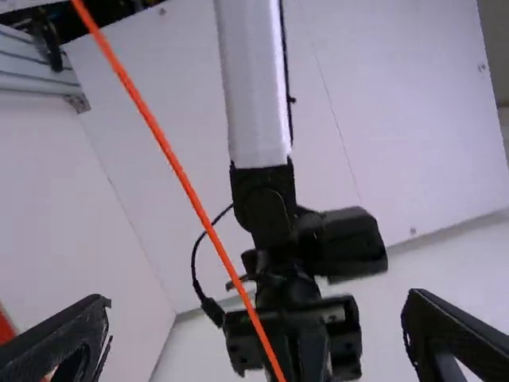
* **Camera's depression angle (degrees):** 6
